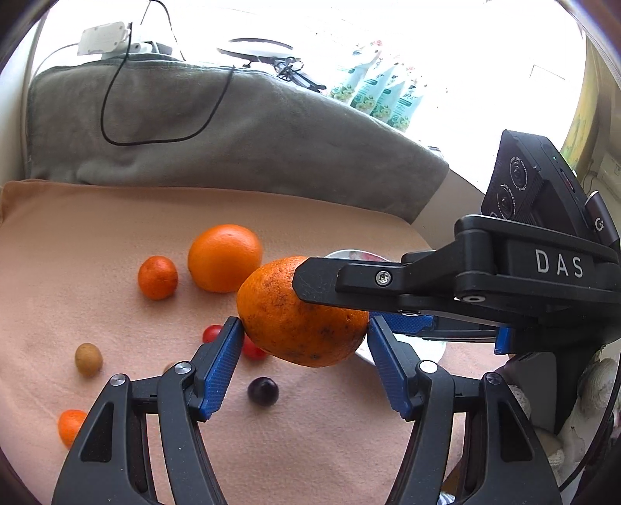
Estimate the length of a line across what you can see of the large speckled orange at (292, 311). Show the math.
True span ≈ 6.3 cm
Edges: (250, 274), (345, 358)
Apparent span = √((345 - 250)² + (358 - 274)²) = 127 px
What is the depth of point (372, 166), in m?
0.40
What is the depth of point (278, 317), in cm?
10.2
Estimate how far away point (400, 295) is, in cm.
7.4
